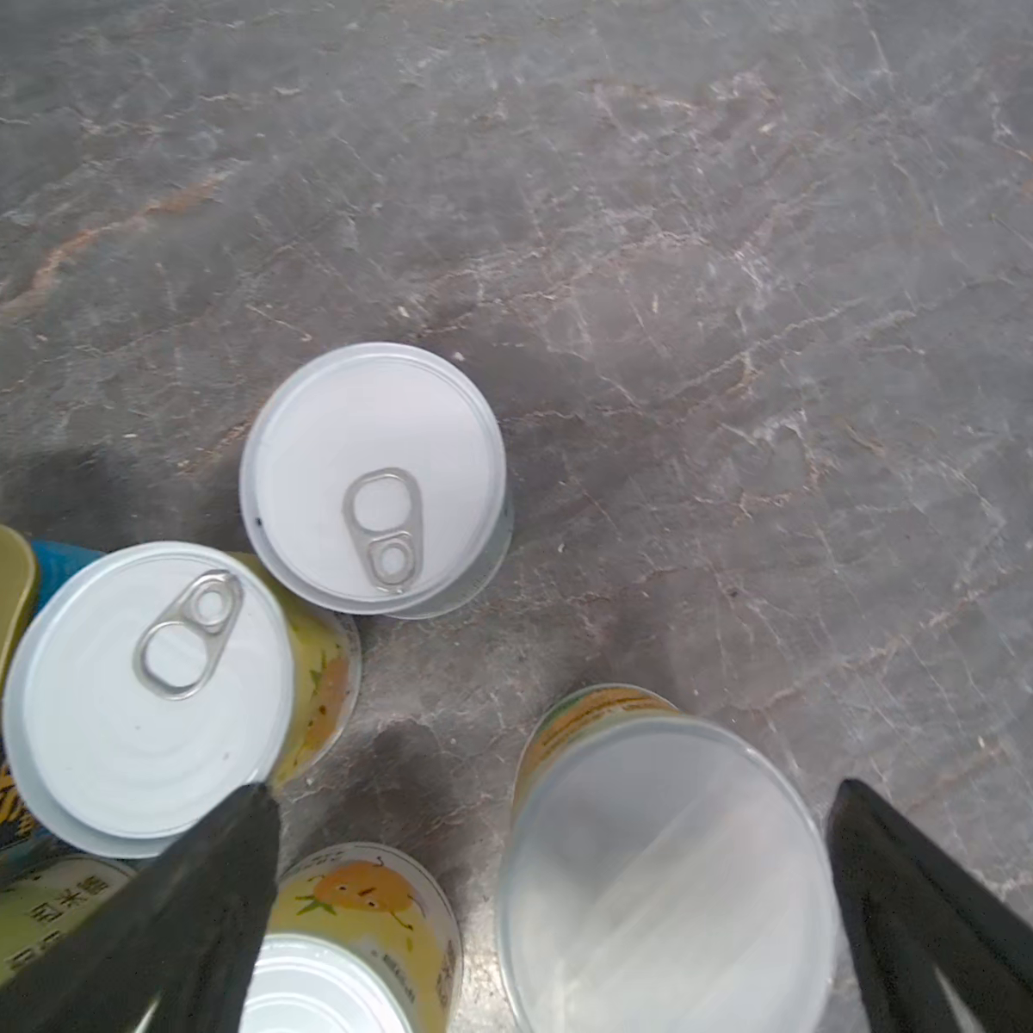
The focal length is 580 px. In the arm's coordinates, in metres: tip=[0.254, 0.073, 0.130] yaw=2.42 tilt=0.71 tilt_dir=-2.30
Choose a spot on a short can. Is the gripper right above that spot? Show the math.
Short can: pixel (664, 876)
Spot straight below the gripper: (546, 777)
Gap right in the image ≈ 0.024 m
Gap up in the image ≈ -0.017 m
Image right, in the arm's axes = (cos(yaw), sin(yaw)) = (cos(2.42), sin(2.42)) = (-0.751, 0.661)
Image up, in the arm's axes = (-sin(yaw), cos(yaw)) = (-0.661, -0.751)
Move = gap right × image right + gap up × image up = 0.024 × (-0.751, 0.661) + (-0.017) × (-0.661, -0.751) = (-0.007, 0.029) m
Goal = tip + move = (0.254, 0.073) + (-0.007, 0.029) = (0.247, 0.102) m
Length of the move = √((-0.007)² + 0.029²) = 0.030 m
Lined up (within 0.02 m)? 0.030 ≥ 0.02, so no
